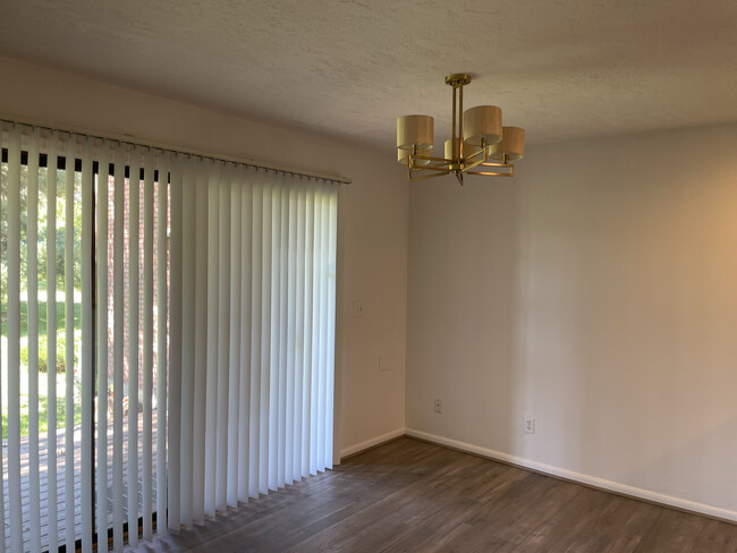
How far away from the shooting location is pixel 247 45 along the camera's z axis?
216 centimetres

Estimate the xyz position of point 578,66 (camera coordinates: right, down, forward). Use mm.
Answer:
(933, -933, 2326)

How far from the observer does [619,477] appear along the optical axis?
11.8ft

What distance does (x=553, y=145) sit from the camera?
151 inches

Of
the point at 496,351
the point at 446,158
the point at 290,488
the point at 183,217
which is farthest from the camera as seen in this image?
the point at 496,351

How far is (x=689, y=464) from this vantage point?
3.33 meters

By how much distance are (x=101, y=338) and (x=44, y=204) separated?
690mm

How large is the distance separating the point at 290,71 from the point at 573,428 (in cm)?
306

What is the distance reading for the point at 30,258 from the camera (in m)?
2.37

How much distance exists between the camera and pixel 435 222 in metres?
4.48

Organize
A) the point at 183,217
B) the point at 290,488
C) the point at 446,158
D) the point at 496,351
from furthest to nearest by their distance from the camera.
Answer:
the point at 496,351, the point at 290,488, the point at 183,217, the point at 446,158

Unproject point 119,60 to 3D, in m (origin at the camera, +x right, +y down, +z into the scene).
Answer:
(-1.12, -0.97, 2.36)

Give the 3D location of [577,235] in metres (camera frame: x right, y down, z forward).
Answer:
(1.49, -0.30, 3.74)

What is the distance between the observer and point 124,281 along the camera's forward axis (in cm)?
271

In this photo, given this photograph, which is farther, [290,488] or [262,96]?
[290,488]

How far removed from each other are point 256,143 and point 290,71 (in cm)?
100

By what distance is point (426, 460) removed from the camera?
412cm

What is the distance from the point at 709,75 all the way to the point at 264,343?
2.76 m

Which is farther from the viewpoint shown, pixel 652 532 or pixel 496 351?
pixel 496 351

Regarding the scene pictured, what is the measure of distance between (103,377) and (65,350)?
239 mm

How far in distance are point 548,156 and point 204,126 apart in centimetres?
242

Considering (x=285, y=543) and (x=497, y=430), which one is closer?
(x=285, y=543)

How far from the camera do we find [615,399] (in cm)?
360
